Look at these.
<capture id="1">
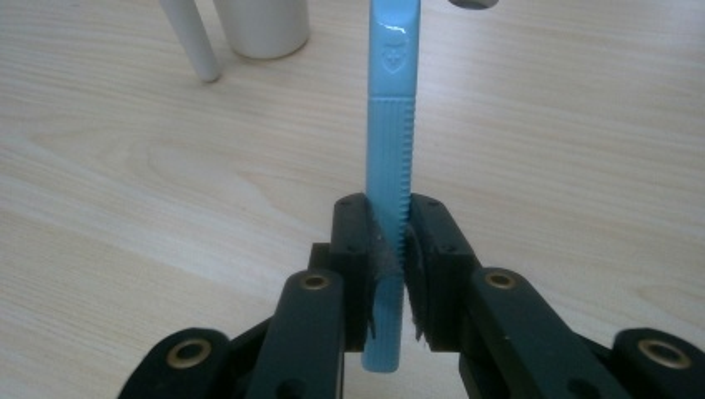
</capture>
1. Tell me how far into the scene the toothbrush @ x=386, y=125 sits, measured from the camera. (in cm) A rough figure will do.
8 cm
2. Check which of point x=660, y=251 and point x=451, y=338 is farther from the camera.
point x=660, y=251
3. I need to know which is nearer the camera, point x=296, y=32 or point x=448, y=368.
point x=448, y=368
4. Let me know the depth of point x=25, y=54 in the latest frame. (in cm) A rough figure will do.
31 cm
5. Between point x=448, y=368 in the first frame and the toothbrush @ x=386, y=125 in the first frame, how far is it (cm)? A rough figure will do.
13 cm
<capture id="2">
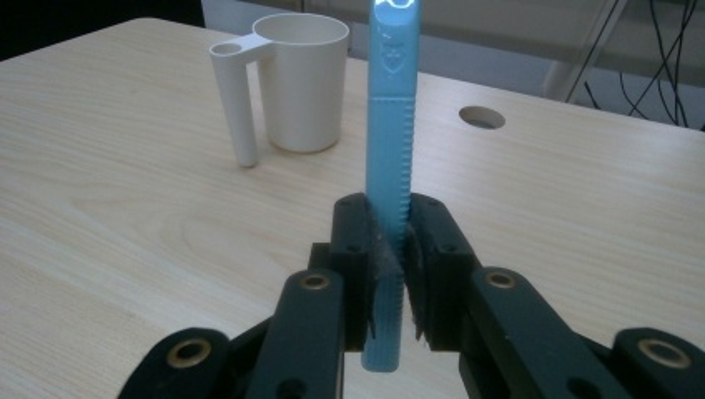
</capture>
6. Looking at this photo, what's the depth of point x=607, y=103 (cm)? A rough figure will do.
175 cm
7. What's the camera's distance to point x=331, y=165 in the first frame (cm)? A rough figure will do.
23 cm
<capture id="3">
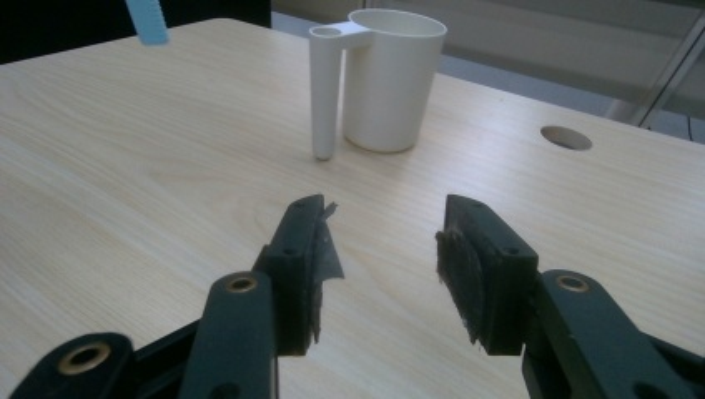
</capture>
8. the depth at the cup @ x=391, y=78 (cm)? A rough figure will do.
26 cm
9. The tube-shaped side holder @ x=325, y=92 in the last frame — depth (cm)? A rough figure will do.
25 cm
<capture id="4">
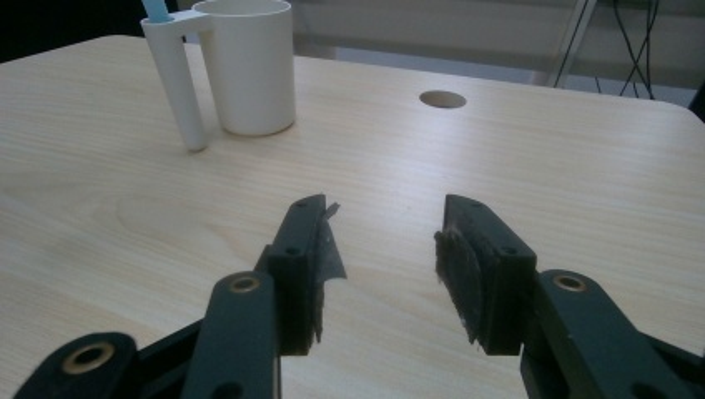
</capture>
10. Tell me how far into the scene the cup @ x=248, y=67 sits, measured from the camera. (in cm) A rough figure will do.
27 cm
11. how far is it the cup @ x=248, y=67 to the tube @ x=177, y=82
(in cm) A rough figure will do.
5 cm
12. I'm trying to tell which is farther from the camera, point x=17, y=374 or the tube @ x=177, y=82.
the tube @ x=177, y=82
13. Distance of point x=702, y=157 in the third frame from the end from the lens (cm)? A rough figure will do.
35 cm
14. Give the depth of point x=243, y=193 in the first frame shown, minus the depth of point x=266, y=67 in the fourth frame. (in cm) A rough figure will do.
-6 cm
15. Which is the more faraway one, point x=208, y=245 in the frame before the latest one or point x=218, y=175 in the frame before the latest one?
point x=218, y=175 in the frame before the latest one
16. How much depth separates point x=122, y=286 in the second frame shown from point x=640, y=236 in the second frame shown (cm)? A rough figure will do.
5 cm
